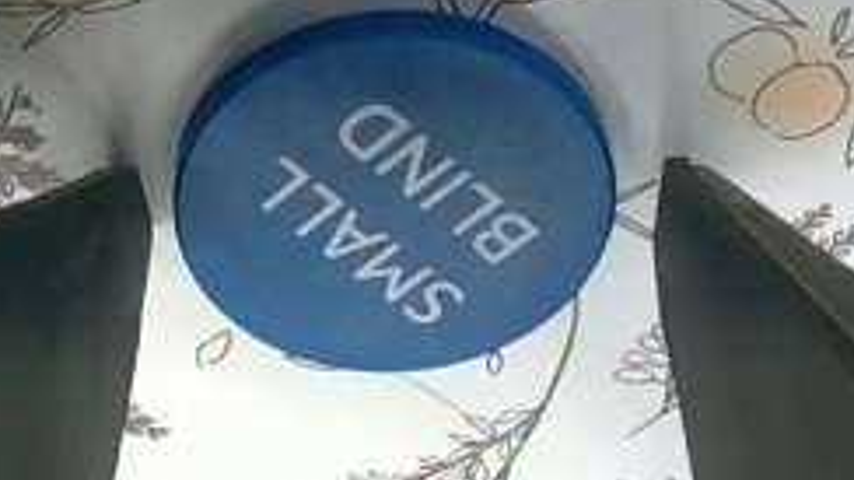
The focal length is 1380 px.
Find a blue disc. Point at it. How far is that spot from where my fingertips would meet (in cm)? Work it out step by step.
Where the fingertips would meet: at (394, 202), depth ≈ 14.9 cm
Blue disc: at (393, 208), depth ≈ 14.7 cm
Forward = object depth − fingertip depth = 14.7 − 14.9 = -0.2 cm
Right of the fingertips ≈ 0.0 cm
Down from the fingertips ≈ 0.0 cm
Straight-line distance = √(forward² + right² + down²) = √((-0.2)² + 0.0² + 0.0²) = 0.2 cm
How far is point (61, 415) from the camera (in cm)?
11.3
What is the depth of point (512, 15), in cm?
14.2
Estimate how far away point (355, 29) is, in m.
0.140
